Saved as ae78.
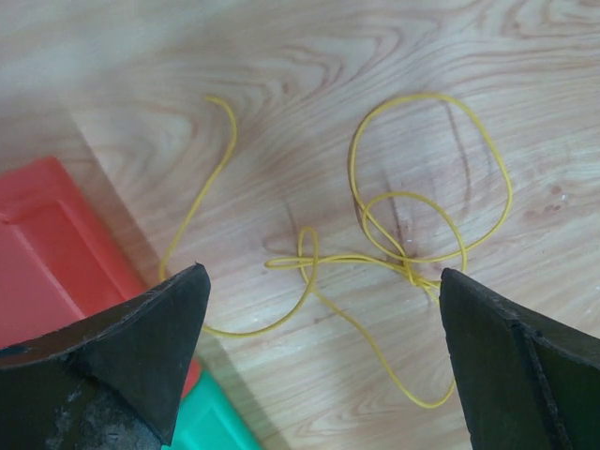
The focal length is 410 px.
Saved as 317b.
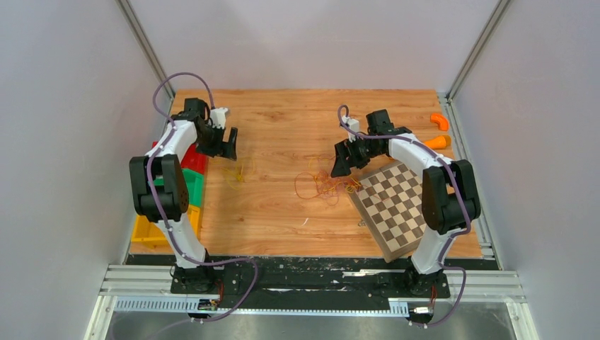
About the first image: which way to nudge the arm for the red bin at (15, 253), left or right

left

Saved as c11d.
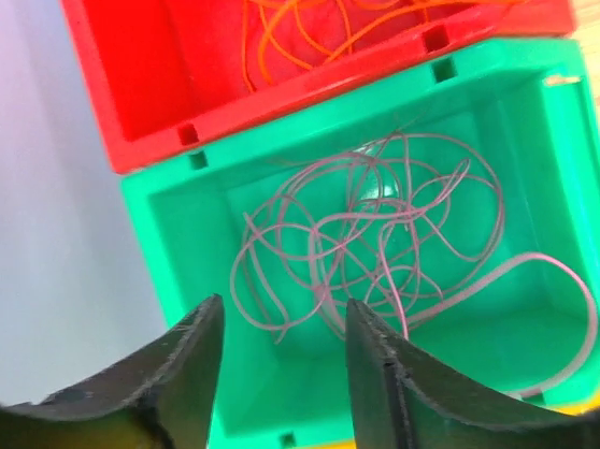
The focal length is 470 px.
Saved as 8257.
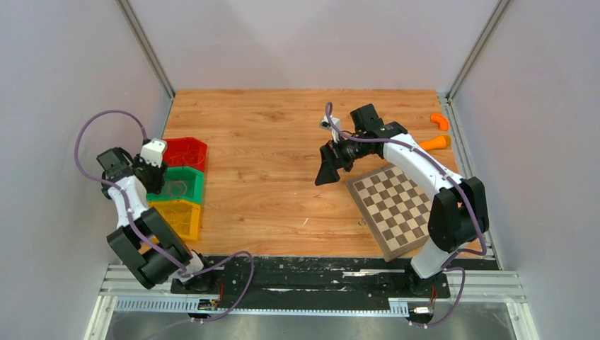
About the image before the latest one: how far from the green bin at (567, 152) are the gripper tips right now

12.2 centimetres

